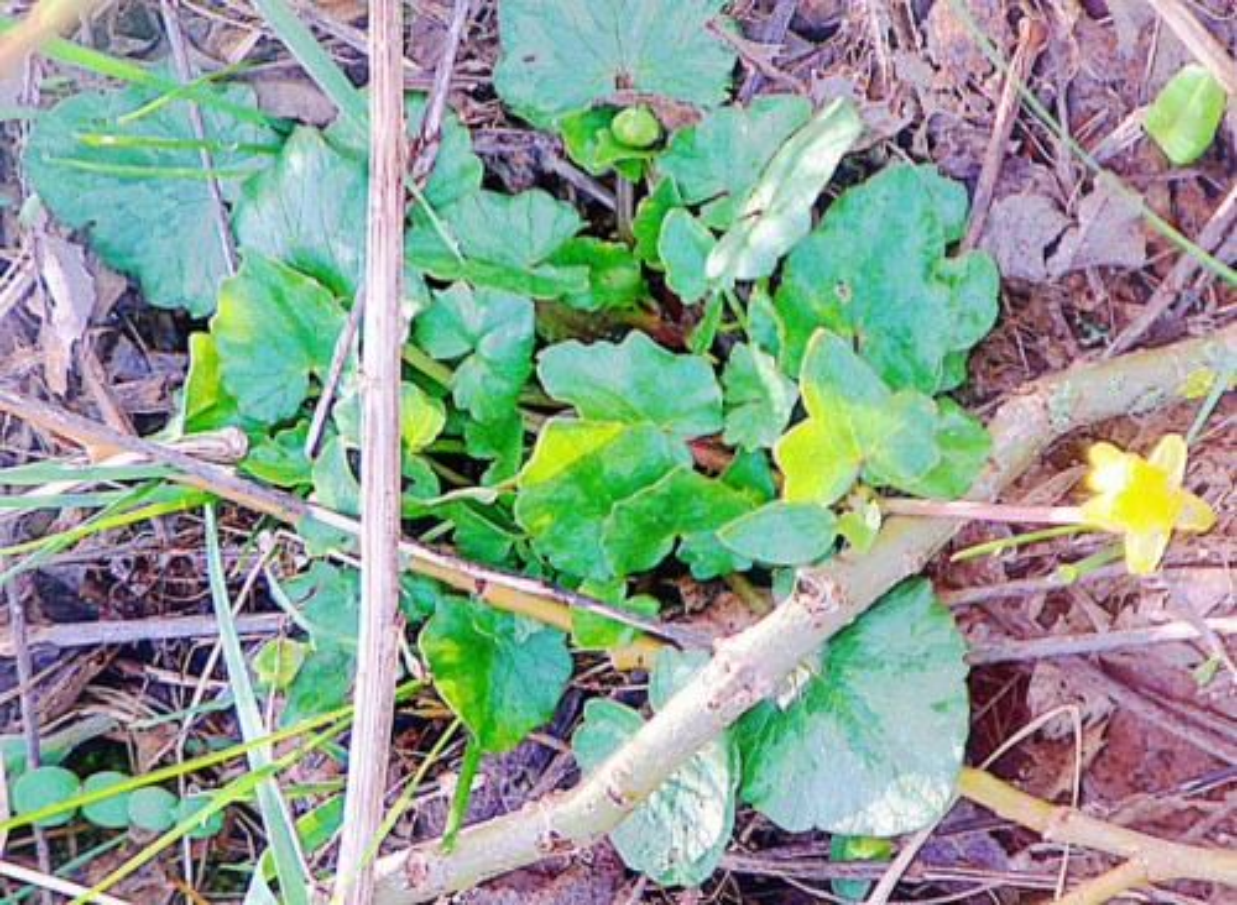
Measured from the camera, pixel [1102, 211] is 30.8cm away.
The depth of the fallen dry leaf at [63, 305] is 32.8cm.
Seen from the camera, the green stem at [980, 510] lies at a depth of 28.9cm.
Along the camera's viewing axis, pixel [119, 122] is 31.8cm out.
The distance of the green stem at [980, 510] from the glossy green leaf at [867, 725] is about 4.0cm.
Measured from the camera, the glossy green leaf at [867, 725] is 30.3cm away.
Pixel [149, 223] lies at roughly 32.6cm from the camera.
